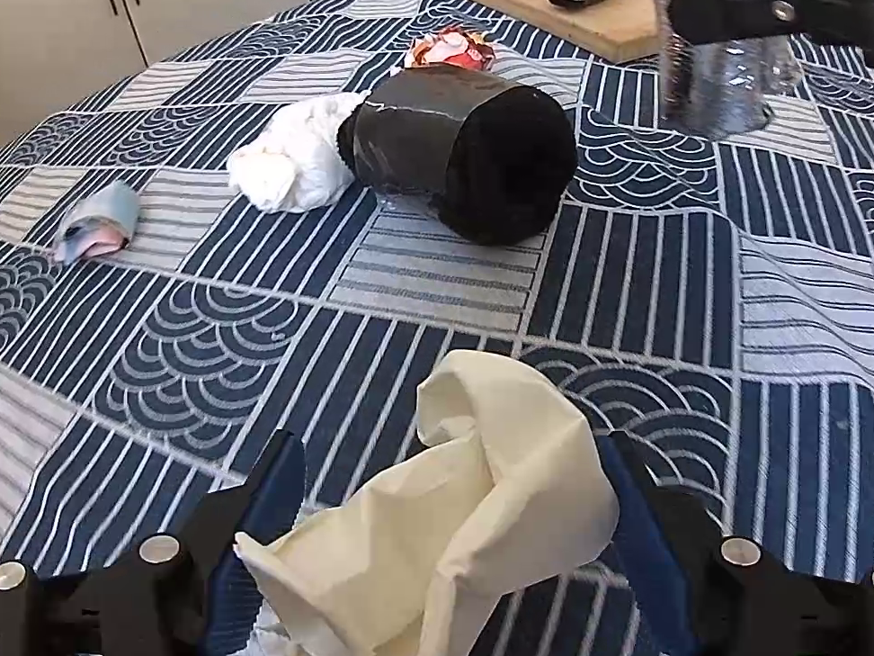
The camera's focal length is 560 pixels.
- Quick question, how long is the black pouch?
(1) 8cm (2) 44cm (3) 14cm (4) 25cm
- 1
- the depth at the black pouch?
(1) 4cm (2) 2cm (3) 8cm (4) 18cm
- 4
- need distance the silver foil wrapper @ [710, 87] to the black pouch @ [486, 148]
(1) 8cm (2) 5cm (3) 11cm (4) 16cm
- 1
